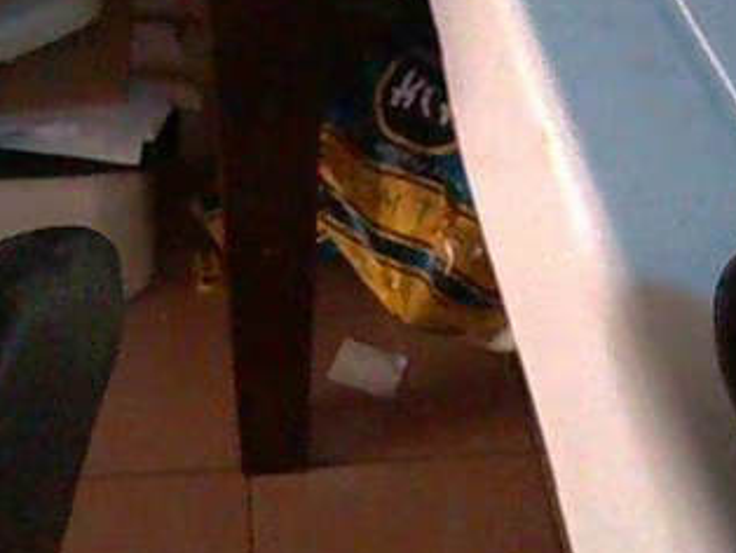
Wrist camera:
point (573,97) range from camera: 0.162 m
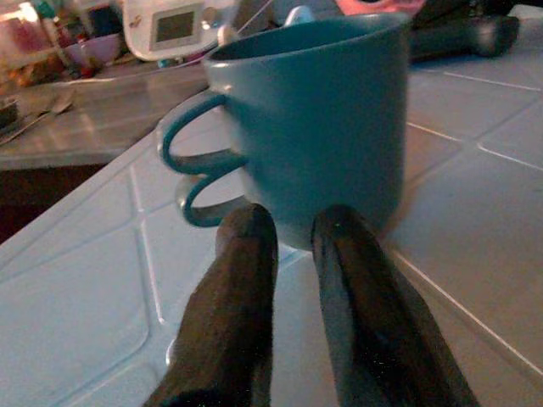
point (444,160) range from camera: 0.208 m
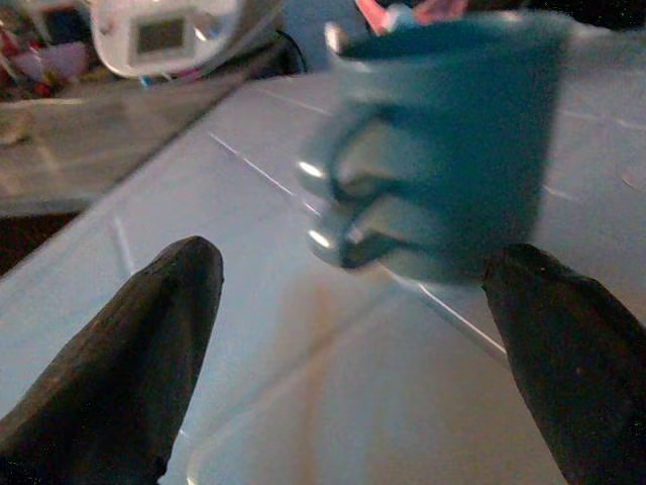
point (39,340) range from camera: 0.200 m
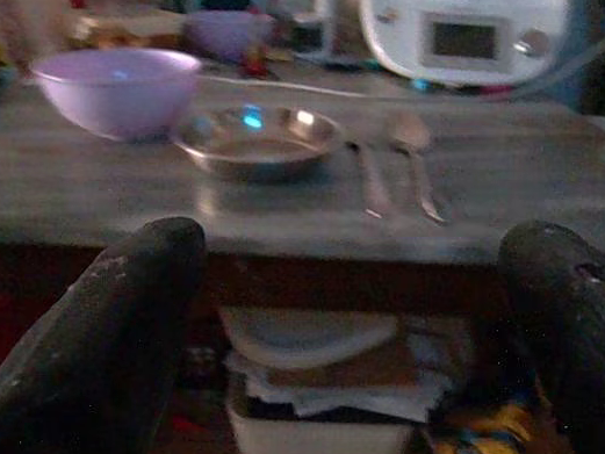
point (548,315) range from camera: 0.079 m
